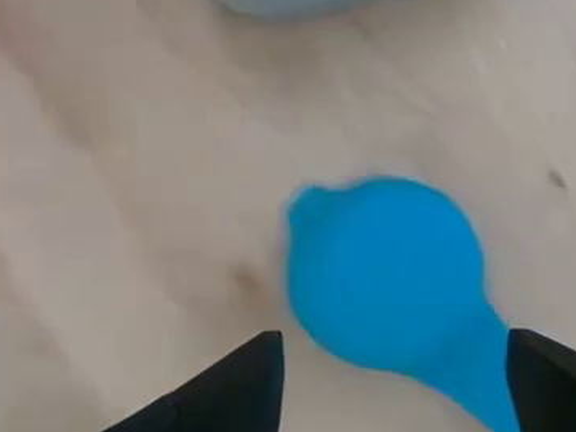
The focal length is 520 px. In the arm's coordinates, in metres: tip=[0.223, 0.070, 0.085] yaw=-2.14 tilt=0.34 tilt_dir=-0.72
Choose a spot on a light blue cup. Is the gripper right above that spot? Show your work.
Light blue cup: at (388, 284)
Spot straight below the gripper: (370, 320)
Gap right in the picture ~ 0.005 m
Gap up in the picture ~ 0.011 m
Picture right, in the arm's axes = (cos(yaw), sin(yaw)) = (cos(-2.14), sin(-2.14)) = (-0.539, -0.842)
Picture up, in the arm's axes = (-sin(yaw), cos(yaw)) = (0.842, -0.539)
Move = gap right * picture right + gap up * picture up = 0.005 * (-0.539, -0.842) + 0.011 * (0.842, -0.539) = (0.007, -0.010) m
New position = tip + move = (0.223, 0.070) + (0.007, -0.010) = (0.230, 0.060) m
Length of the move = sqrt(0.007**2 + (-0.010)**2) = 0.012 m
Lined up (within 0.02 m)? 0.012 < 0.02, so yes
